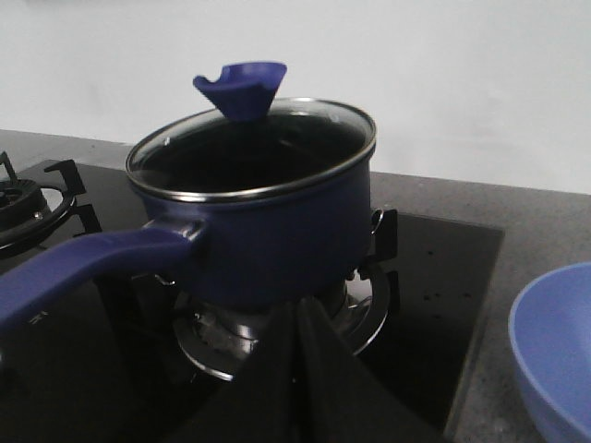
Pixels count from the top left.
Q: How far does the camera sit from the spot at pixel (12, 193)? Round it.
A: 62 centimeters
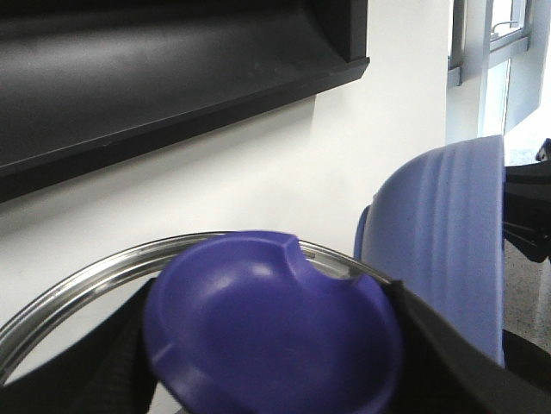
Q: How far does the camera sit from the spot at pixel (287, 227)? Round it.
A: 54 centimeters
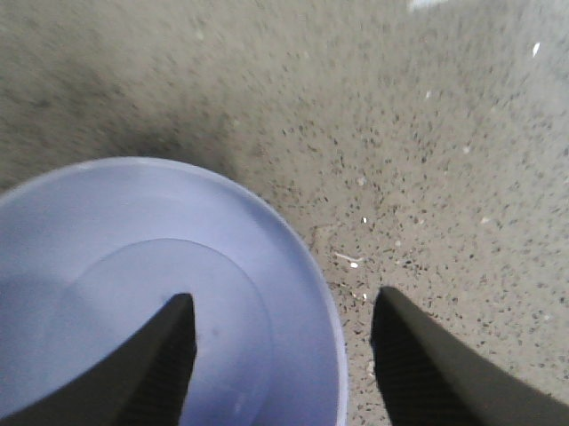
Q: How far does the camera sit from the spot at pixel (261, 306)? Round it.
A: 20 centimeters
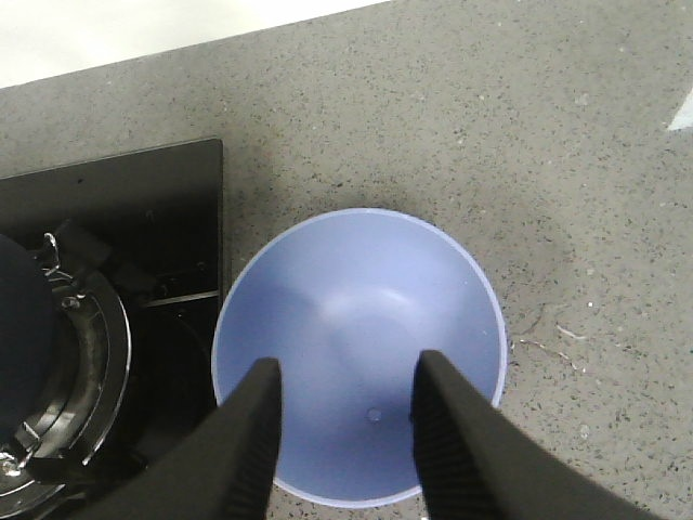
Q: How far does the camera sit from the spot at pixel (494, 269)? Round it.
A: 34 centimeters
